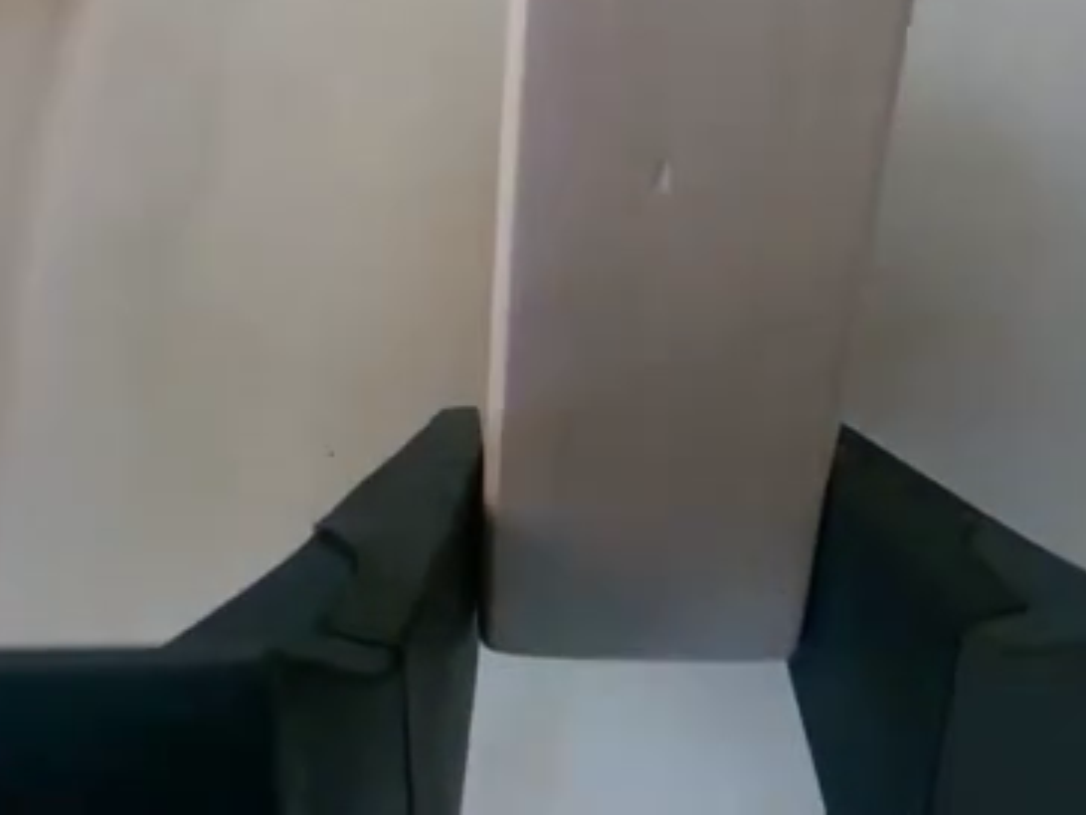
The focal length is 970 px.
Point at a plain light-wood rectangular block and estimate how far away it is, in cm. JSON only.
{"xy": [699, 67], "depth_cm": 7.2}
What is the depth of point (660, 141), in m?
0.07
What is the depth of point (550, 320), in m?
0.08
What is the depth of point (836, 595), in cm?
7.8
